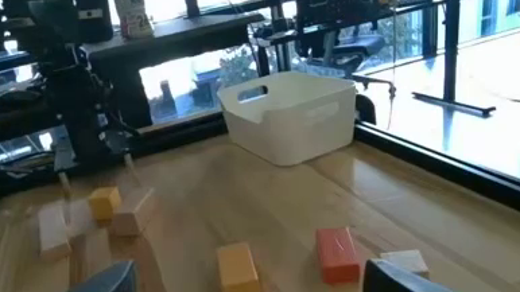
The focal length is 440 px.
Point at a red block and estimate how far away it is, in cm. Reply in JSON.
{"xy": [337, 256], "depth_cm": 36.0}
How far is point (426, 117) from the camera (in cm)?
308.9
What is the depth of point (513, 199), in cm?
39.9
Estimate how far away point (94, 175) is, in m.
0.696
